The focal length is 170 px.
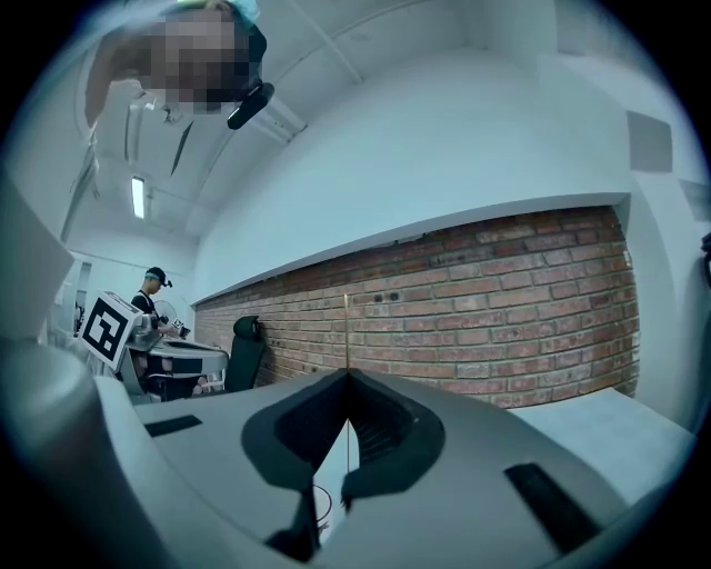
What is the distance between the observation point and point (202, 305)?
241.6 cm

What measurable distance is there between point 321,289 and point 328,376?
80.5cm

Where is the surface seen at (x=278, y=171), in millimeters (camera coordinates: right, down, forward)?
(-640, -974, 1197)

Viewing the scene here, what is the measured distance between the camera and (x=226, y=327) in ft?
5.231

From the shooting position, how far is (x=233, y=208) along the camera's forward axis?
5.677 feet

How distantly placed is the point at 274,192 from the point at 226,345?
1.662 metres

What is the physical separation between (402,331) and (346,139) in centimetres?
108.3

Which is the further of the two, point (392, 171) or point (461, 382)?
point (392, 171)

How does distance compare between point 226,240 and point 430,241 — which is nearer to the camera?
point 430,241

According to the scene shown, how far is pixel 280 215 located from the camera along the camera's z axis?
1008 mm

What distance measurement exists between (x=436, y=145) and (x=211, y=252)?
2.821 m

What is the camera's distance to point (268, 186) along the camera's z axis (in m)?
1.240

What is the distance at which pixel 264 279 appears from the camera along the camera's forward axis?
4.021ft

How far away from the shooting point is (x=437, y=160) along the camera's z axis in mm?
505

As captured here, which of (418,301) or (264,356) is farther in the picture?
(264,356)

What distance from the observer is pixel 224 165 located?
162.2 centimetres

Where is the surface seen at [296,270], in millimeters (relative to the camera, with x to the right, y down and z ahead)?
(-364, -98, 1030)
